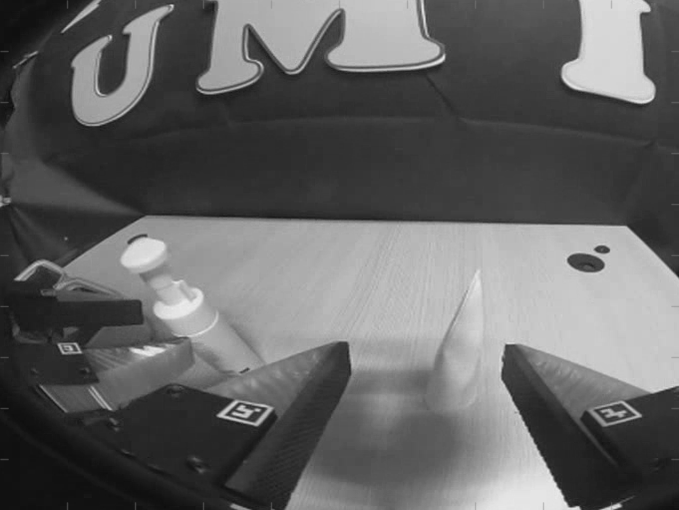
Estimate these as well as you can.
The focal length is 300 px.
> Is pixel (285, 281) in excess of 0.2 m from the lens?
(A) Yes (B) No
A
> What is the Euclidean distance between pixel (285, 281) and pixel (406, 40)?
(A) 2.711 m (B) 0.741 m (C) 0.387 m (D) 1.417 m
C
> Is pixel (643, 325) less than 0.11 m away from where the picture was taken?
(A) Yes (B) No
B
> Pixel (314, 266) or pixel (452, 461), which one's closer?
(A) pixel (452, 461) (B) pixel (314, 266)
A
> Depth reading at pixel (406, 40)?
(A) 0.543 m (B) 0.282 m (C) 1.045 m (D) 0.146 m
B
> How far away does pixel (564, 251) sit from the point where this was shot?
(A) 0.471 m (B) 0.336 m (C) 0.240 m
B
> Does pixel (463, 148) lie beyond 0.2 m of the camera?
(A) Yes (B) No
A
